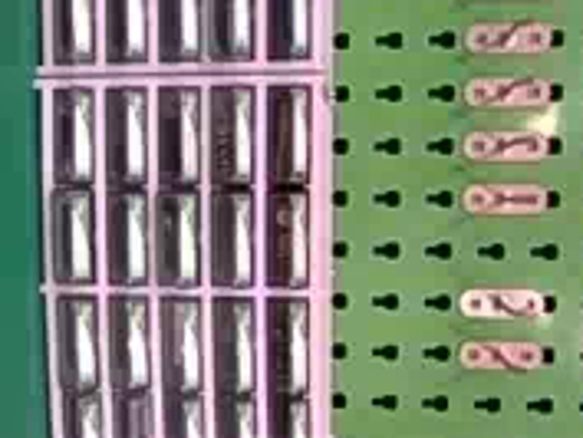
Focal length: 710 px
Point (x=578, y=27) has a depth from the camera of six hundred fifty-eight millimetres.
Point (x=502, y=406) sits six hundred seventy-two millimetres from the camera.
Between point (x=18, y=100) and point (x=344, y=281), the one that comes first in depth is point (x=18, y=100).
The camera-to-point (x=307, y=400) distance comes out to five hundred forty-five millimetres.
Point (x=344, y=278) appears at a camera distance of six hundred ninety millimetres.
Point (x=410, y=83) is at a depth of six hundred seventy-eight millimetres.
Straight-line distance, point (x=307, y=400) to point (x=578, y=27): four hundred twenty millimetres.
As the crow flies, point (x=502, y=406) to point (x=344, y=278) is one hundred ninety-six millimetres.
